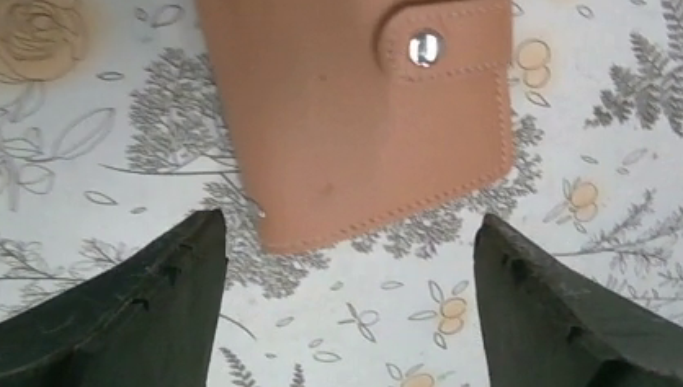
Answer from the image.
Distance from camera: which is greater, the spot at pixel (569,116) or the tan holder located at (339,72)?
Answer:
the spot at pixel (569,116)
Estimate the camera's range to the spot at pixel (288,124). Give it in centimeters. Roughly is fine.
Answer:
18 cm
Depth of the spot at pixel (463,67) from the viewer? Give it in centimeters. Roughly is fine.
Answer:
19 cm
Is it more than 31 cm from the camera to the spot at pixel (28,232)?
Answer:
nope
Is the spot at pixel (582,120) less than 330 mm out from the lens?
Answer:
yep
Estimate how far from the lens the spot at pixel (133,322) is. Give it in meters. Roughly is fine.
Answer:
0.09 m
